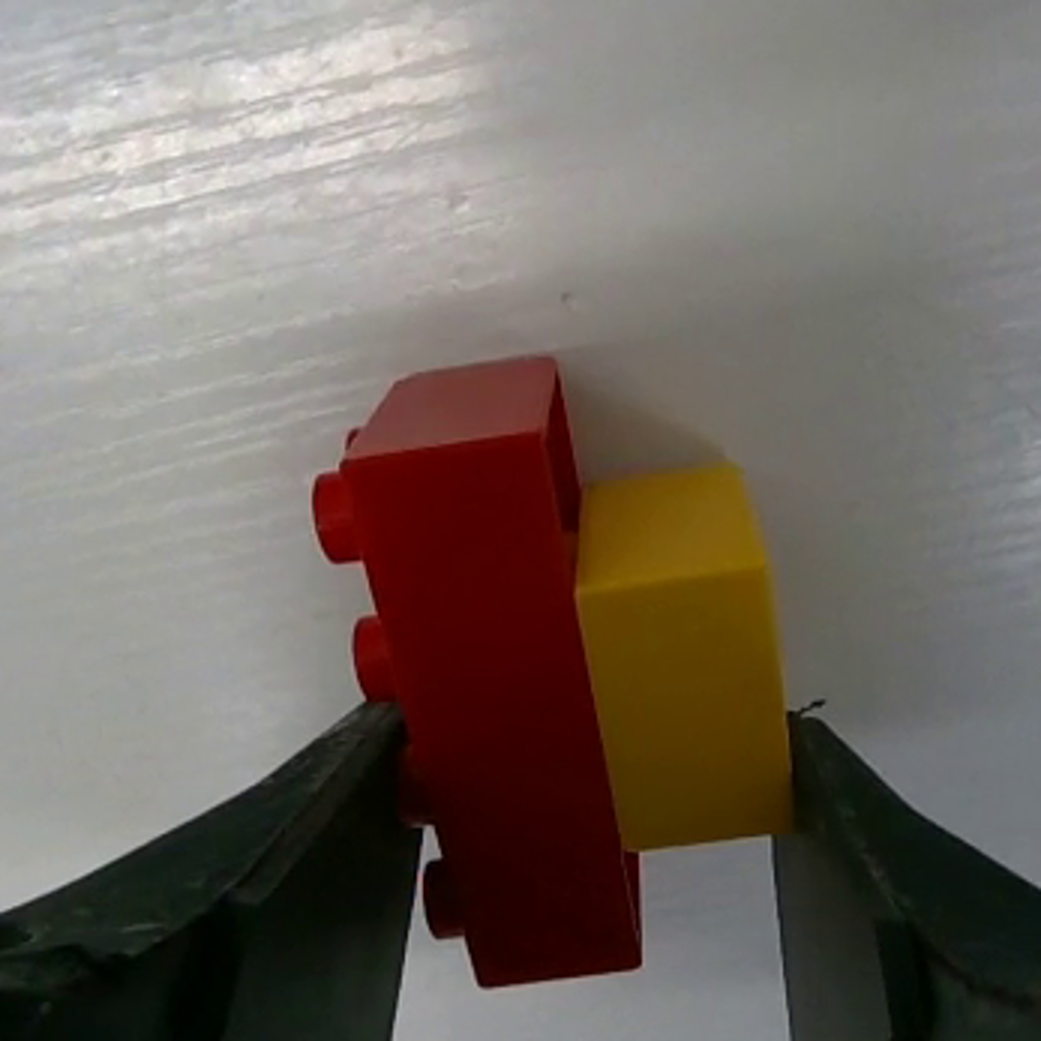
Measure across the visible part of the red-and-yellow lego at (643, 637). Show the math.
Actual size ~ 3.9 cm
Edges: (401, 707), (776, 599)
Apparent size = sqrt((776 - 401)**2 + (707 - 599)**2) = 390 px
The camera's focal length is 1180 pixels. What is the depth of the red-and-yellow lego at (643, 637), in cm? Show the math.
Depth = focal length * actual size / apparent size = 1180 * 3.9 / 390 = 11.8 cm
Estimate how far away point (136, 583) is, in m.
0.146
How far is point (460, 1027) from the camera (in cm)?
17.7
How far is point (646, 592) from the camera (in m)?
0.116
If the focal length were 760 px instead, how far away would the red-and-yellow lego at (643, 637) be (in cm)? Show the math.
Depth = focal length * actual size / apparent size = 760 * 3.9 / 390 = 7.6 cm
